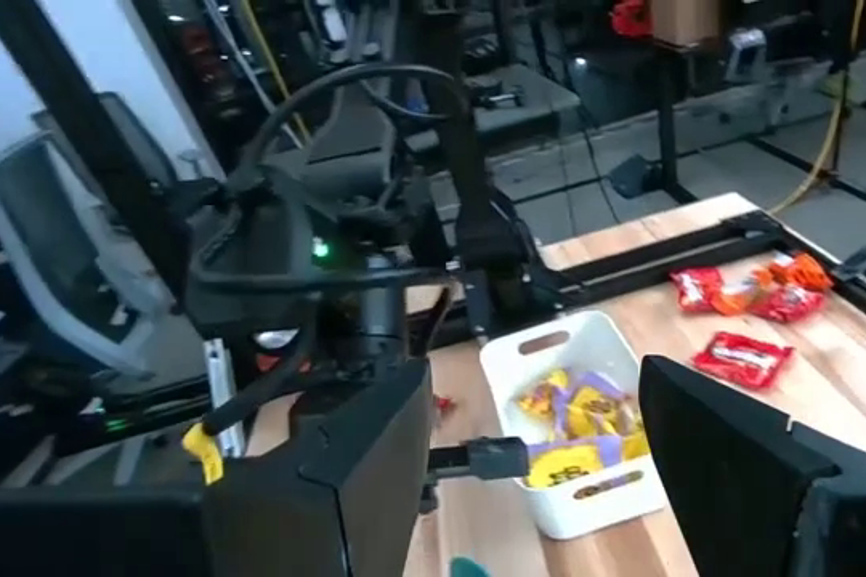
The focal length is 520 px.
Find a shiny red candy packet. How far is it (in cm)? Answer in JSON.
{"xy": [793, 302], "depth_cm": 57.8}
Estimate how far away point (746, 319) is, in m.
0.605
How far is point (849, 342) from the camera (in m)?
0.539
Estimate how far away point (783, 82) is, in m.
3.098
